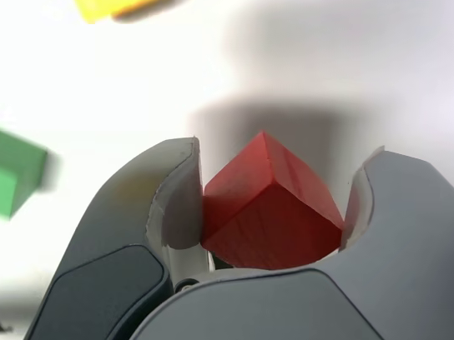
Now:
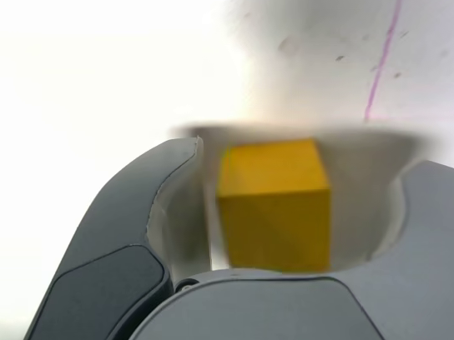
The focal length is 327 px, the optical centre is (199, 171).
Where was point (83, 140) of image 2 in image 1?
out of view
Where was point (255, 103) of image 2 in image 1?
out of view
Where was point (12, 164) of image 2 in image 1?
out of view
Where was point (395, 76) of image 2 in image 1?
out of view
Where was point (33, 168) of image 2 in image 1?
out of view
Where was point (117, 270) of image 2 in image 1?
on the gripper
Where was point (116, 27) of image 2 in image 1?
out of view
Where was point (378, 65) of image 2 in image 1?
out of view
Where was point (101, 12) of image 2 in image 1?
out of view
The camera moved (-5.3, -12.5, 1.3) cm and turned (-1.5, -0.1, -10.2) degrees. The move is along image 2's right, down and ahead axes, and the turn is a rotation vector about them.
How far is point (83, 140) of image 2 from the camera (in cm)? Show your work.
Match in image 1: out of view, so can't triangulate
Estimated depth ≈ 16.4 cm
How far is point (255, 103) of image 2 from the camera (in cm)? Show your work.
Match in image 1: out of view, so can't triangulate
Estimated depth ≈ 14.0 cm
